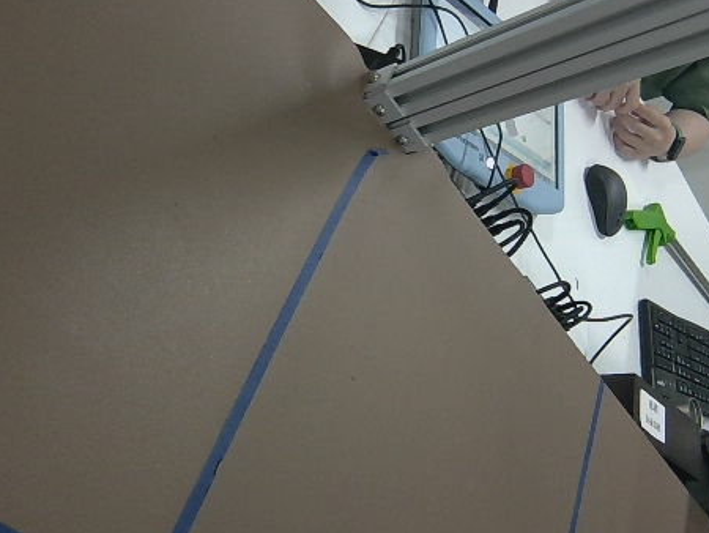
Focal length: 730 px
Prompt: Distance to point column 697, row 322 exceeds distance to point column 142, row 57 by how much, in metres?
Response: approximately 0.916 meters

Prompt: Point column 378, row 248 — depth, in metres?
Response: approximately 0.552 meters

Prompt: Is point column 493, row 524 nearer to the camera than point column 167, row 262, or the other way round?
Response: point column 167, row 262

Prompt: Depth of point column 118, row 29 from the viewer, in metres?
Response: approximately 0.412 meters

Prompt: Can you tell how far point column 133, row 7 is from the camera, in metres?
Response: approximately 0.421 meters

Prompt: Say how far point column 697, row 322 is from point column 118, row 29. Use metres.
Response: approximately 1.219 meters

